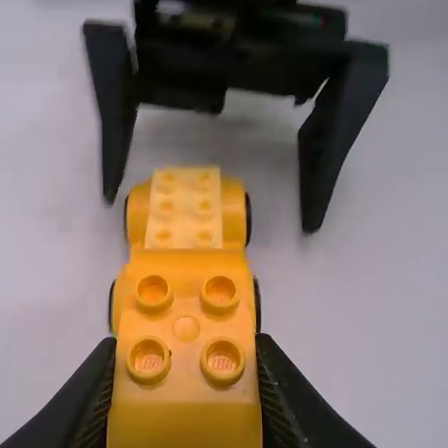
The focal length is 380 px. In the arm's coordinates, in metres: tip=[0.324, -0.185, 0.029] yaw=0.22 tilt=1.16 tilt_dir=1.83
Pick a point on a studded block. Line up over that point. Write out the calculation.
Studded block: at (186, 325)
Going straight down, the gripper lands at: (189, 357)
Offset right in the picture ~ 0.001 m
Offset up in the picture ~ 0.003 m
Picture right, in the arm's axes = (cos(yaw), sin(yaw)) = (cos(0.22), sin(0.22)) = (0.976, 0.218)
Picture up, in the arm's axes = (-sin(yaw), cos(yaw)) = (-0.218, 0.976)
Move = offset right * picture right + offset up * picture up = 0.001 * (0.976, 0.218) + 0.003 * (-0.218, 0.976) = (0.000, 0.003) m
Goal = tip + move = (0.324, -0.185) + (0.000, 0.003) = (0.324, -0.182) m
Length of the move = sqrt(0.000**2 + 0.003**2) = 0.003 m
Lined up already (within 0.02 m)? 0.003 < 0.02, so yes
